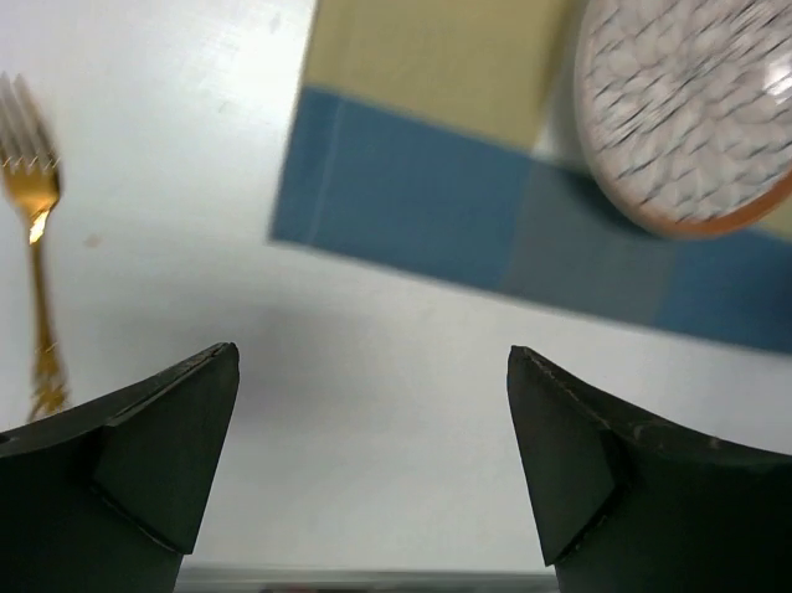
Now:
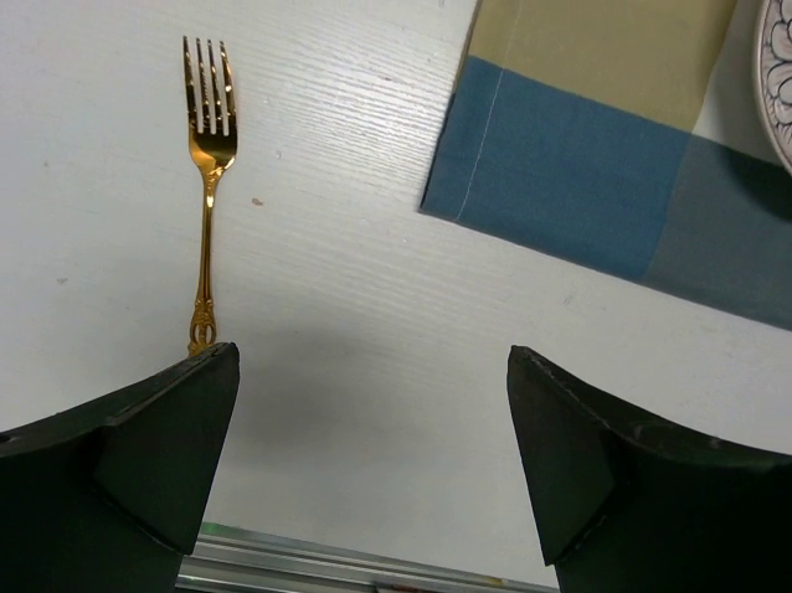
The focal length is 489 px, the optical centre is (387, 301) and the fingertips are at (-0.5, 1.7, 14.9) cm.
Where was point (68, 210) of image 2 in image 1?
out of view
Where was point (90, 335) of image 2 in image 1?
out of view
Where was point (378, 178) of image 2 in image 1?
[222, 210]
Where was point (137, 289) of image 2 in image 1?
out of view
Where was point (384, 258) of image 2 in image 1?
[239, 290]
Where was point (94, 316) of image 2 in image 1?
out of view
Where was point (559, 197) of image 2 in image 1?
[411, 218]
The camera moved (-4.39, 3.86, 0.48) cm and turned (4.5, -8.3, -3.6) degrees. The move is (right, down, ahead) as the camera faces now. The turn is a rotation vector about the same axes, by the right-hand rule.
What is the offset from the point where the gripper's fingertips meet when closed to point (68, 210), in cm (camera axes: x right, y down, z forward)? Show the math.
Match in image 1: out of view, so can't triangulate
Estimated depth ≈ 27.0 cm
Right of the camera ≈ -17.9 cm
Down from the camera ≈ -5.1 cm
From the fingertips = (right, down, depth) − fingertips = (-17.9, -5.1, 27.0) − (-0.5, 1.7, 14.9) = (-17.4, -6.8, 12.1) cm
Between the fingers? no
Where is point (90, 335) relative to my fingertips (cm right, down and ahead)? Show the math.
Match in image 1: out of view, so can't triangulate
Estimated depth ≈ 28.5 cm
Right of the camera ≈ -17.6 cm
Down from the camera ≈ 2.0 cm
From the fingertips = (right, down, depth) − fingertips = (-17.6, 2.0, 28.5) − (-0.5, 1.7, 14.9) = (-17.1, 0.3, 13.6) cm
Between the fingers? no
